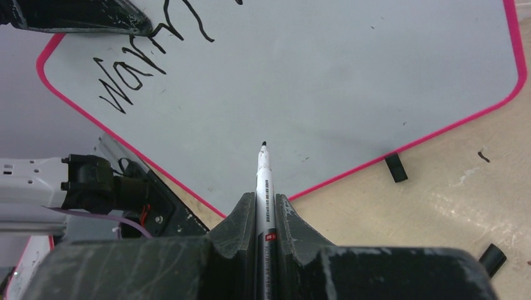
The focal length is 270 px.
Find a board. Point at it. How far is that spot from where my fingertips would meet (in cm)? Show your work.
Where the fingertips would meet: at (267, 201), depth ≈ 14.8 cm
Board: at (344, 78), depth ≈ 23.0 cm
Forward = object depth - fingertip depth = 23.0 - 14.8 = 8.2 cm
Right of the fingertips ≈ 6.4 cm
Down from the fingertips ≈ -9.0 cm
Distance = √(forward² + right² + down²) = √(8.2² + 6.4² + (-9.0)²) = 13.8 cm
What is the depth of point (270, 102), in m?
0.249
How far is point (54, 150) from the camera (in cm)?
65.7
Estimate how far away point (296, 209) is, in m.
0.349
